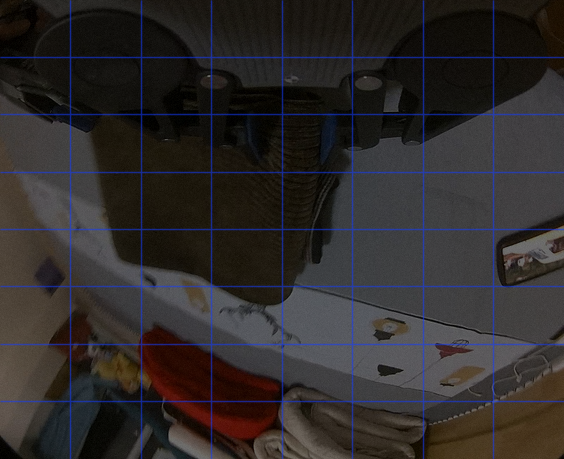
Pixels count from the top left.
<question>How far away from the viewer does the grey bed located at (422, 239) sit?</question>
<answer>253 mm</answer>
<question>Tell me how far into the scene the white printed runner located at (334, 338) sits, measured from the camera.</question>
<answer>447 mm</answer>
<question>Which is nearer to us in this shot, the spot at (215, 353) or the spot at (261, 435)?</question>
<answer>The spot at (261, 435)</answer>
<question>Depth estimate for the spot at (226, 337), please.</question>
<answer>656 mm</answer>
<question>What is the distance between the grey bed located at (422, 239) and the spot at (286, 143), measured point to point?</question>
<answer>196 mm</answer>
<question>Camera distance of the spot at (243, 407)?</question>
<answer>692 mm</answer>
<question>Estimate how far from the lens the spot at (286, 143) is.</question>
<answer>131 mm</answer>
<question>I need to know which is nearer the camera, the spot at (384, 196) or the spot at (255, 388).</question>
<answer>The spot at (384, 196)</answer>
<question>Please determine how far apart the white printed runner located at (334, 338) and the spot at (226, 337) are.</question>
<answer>345 mm</answer>
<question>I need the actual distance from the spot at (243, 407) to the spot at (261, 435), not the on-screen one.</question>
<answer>130 mm</answer>
